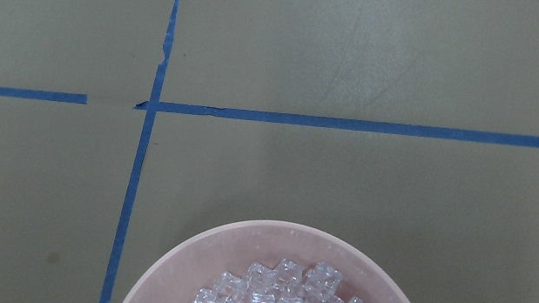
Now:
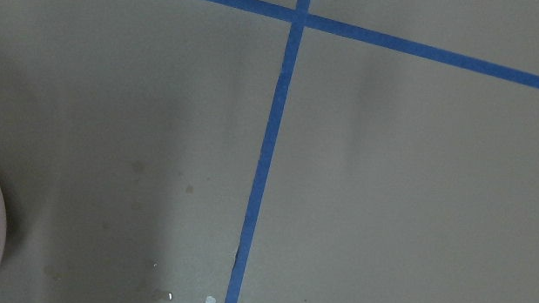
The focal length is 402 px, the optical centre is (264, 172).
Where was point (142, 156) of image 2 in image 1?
[487, 294]
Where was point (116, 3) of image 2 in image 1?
[438, 158]
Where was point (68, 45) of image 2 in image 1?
[402, 198]
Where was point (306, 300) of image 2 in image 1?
out of view
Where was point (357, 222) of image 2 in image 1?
out of view
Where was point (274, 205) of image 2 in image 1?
out of view
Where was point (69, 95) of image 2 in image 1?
[409, 241]
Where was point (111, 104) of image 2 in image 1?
[449, 245]
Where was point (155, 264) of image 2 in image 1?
out of view
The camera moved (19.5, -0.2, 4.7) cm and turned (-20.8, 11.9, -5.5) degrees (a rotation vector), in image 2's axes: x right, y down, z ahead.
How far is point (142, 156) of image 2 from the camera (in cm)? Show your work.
In image 1: (487, 294)
Lens distortion: small
Corrected for the turn = (487, 294) rotated by (20.8, -11.9, 5.5) degrees = (376, 155)
Shift in x = 376 - 142 = 234 px
Pixels from centre = 376 - 264 = 112 px
Depth = (focal length * move right - pixels from centre * move ahead) / shift = (402 * 19.5 - 112 * 4.7) / 234 = (7839 - 526.4) / 234 = 7312.6 / 234 = 31.3 cm
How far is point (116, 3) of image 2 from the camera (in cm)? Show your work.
In image 1: (438, 158)
Lens distortion: small
Corrected for the turn = (438, 158) rotated by (20.8, -11.9, 5.5) degrees = (362, 23)
Shift in x = 362 - 116 = 246 px
Pixels from centre = 362 - 264 = 98 px
Depth = (focal length * move right - pixels from centre * move ahead) / shift = (402 * 19.5 - 98 * 4.7) / 246 = (7839 - 460.6) / 246 = 7378.4 / 246 = 30.0 cm
